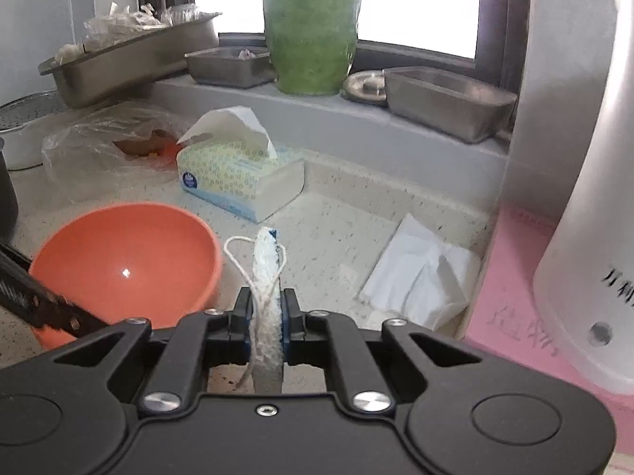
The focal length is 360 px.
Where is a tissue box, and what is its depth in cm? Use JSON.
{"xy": [232, 174], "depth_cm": 36.8}
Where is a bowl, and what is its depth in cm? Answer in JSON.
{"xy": [150, 260], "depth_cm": 27.6}
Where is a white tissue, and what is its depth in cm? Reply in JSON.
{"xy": [423, 278], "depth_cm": 27.4}
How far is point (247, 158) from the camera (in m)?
0.379
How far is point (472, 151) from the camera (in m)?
0.289
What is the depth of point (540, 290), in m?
0.173
